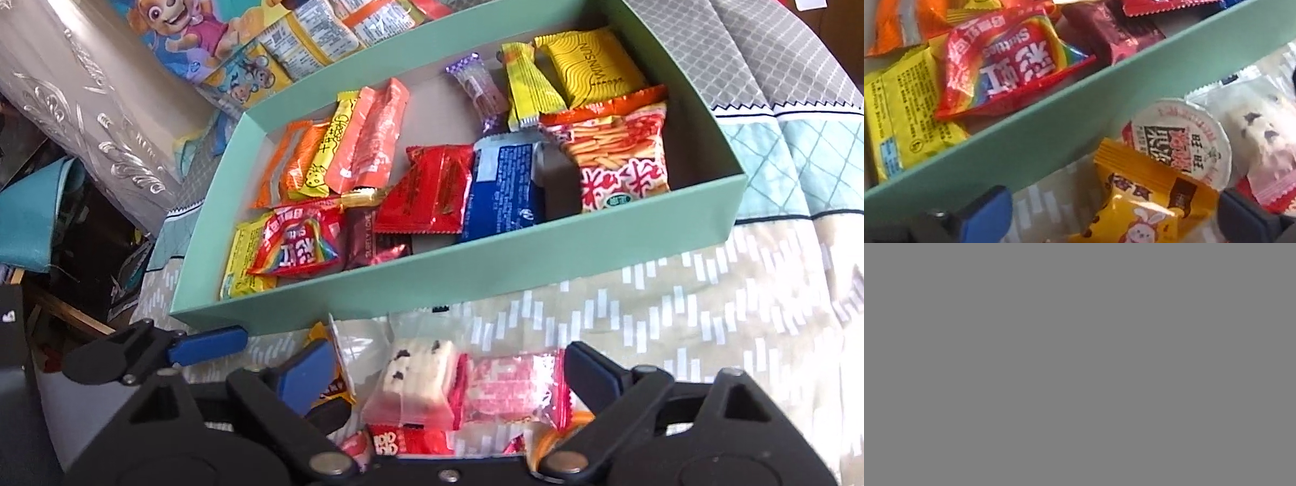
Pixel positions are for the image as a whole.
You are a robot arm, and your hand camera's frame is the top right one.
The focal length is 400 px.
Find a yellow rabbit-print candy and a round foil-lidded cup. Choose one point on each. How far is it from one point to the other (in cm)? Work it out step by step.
Yellow rabbit-print candy: pixel (1139, 225), depth ≈ 14.9 cm
Round foil-lidded cup: pixel (1183, 143), depth ≈ 16.8 cm
Offset in the image plane ≈ 3.6 cm
Depth offset = 16.8 − 14.9 = 1.9 cm
Straight-line distance = √(offset in the image plane² + depth offset²) = √(3.6² + 1.9²) = 4.1 cm
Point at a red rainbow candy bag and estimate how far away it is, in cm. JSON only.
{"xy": [1006, 69], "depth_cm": 19.4}
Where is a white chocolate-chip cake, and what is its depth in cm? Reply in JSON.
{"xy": [1274, 143], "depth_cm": 16.4}
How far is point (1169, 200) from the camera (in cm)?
16.3
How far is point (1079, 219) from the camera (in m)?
0.177
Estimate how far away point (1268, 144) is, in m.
0.164
